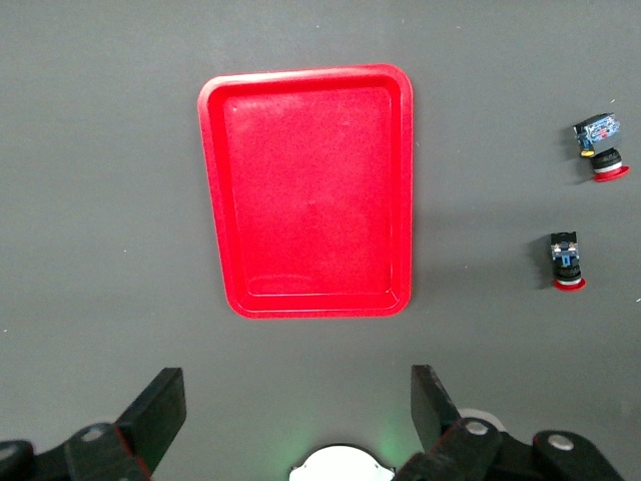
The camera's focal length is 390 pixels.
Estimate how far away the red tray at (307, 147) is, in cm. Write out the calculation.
Real size ~ 32.7 cm
Edges: (304, 70), (314, 316)
Apparent size = sqrt((314 - 304)**2 + (316 - 70)**2) = 246 px
Depth = focal length * real size / apparent size = 390 * 32.7 / 246 = 51.8 cm
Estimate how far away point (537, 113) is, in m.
0.482
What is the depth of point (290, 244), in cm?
55.8
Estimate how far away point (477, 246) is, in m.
0.541
